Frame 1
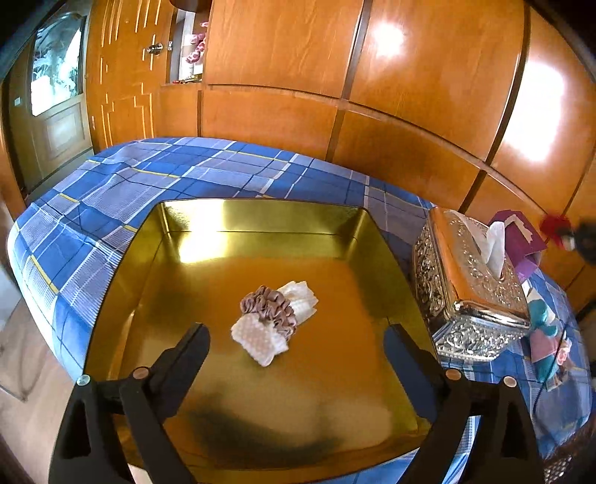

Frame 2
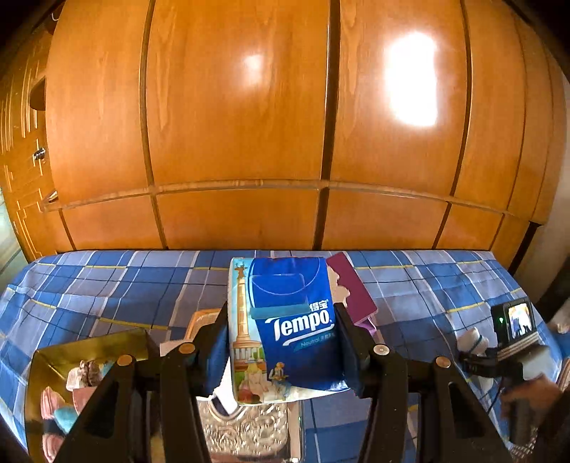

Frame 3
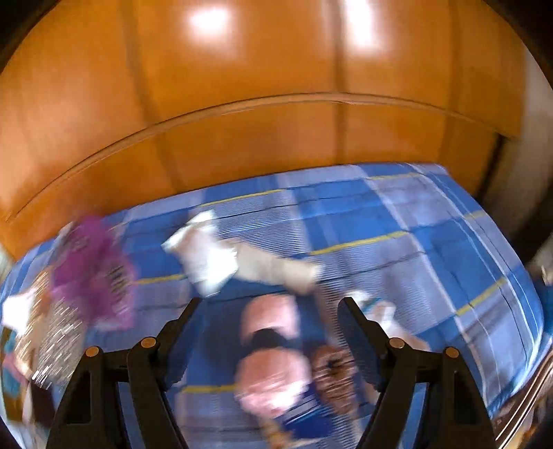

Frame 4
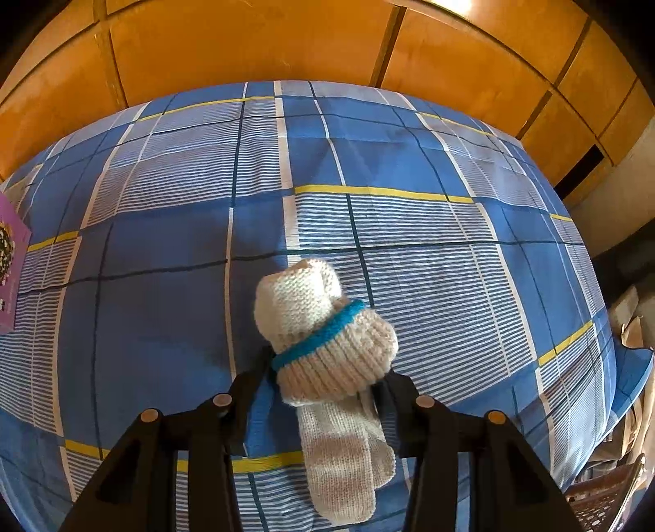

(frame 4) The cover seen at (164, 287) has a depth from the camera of 12.4 cm.
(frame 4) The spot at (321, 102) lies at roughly 21.9 cm from the camera.
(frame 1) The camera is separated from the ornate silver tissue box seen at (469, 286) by 15.2 cm.
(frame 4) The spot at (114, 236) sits 13.0 cm from the camera.
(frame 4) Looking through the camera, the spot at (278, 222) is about 15.1 cm away.
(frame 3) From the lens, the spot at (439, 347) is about 16.6 cm away.
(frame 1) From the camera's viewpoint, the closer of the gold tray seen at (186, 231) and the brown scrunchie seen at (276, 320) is the brown scrunchie.
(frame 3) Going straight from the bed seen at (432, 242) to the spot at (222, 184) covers 41.3 cm.
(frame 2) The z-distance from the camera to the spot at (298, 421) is 13.2 cm.
